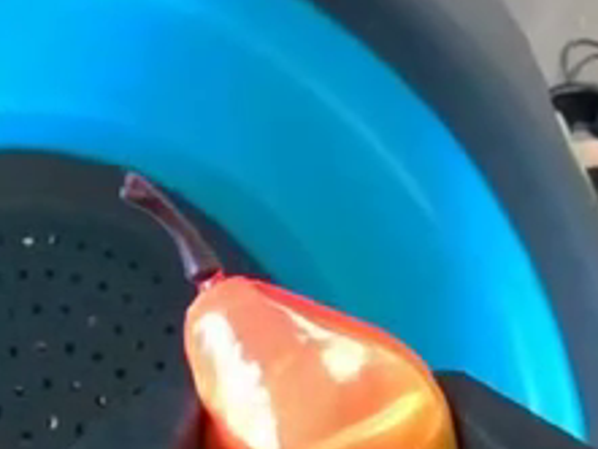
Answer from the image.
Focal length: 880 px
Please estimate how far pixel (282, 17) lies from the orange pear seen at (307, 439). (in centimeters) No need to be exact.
12 centimetres

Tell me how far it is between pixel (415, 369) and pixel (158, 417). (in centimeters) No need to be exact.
3 centimetres

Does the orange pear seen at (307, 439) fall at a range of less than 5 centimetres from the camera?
No

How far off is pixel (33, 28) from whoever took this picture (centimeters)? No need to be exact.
17 centimetres

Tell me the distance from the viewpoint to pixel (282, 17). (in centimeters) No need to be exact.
19 centimetres

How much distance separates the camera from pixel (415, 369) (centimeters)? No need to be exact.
9 centimetres

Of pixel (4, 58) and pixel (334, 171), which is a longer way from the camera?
Pixel (334, 171)

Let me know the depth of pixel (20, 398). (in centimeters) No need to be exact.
18 centimetres

